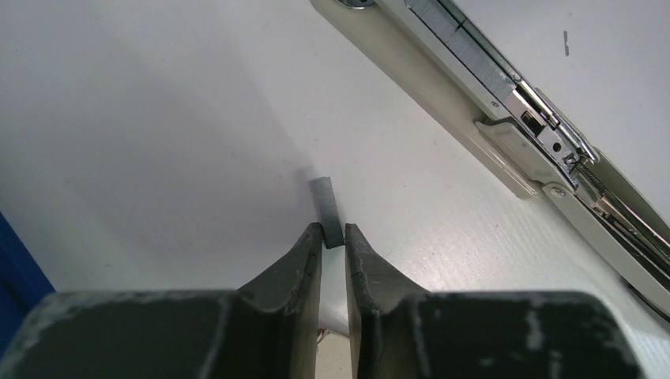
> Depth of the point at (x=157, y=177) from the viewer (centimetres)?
14.2 cm
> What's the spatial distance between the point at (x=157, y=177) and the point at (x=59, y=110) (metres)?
0.045 m
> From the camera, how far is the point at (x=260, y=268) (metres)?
0.150 m
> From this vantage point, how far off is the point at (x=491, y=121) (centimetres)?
14.9 cm
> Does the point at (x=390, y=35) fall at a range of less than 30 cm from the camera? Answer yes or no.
yes
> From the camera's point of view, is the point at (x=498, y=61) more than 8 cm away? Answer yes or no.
yes
